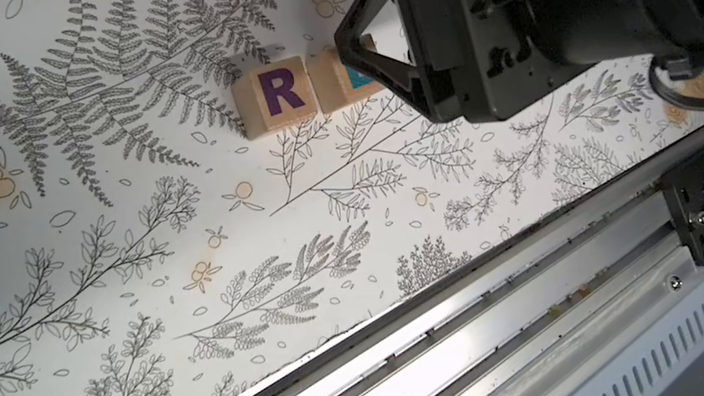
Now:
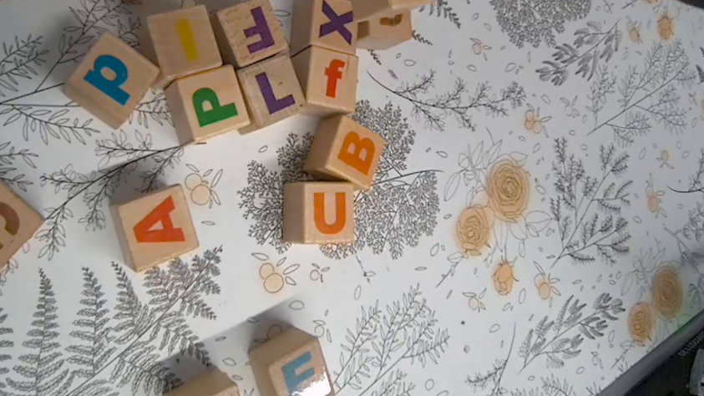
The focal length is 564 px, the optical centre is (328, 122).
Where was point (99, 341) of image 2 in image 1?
[172, 30]
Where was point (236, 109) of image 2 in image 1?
out of view
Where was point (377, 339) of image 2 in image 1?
hidden
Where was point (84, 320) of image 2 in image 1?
[158, 10]
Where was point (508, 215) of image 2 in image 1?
out of view
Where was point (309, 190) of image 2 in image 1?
out of view
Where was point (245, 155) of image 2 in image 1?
out of view
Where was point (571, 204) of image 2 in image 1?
out of view
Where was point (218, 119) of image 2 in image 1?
out of view
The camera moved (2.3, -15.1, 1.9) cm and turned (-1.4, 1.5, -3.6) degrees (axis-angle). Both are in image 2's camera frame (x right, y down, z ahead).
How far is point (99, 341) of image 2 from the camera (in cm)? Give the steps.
In image 1: (172, 30)
Lens distortion: small, but non-square pixels can throw off triangulation
Depth ≈ 26.2 cm
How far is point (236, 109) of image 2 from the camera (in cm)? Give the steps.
In image 1: out of view, so can't triangulate
Depth ≈ 27.4 cm
